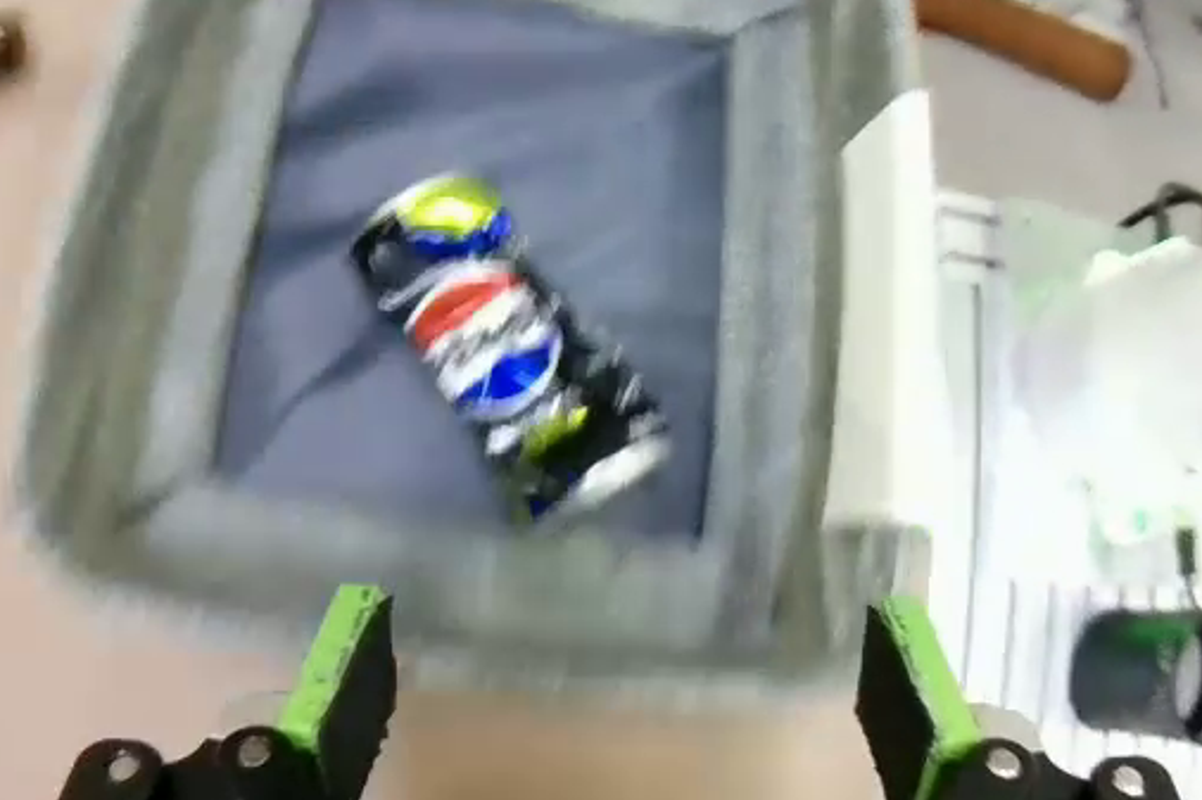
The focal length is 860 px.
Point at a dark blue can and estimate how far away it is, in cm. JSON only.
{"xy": [502, 343], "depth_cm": 24.9}
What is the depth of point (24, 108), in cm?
29.2
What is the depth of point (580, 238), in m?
0.299
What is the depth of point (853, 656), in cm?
21.3
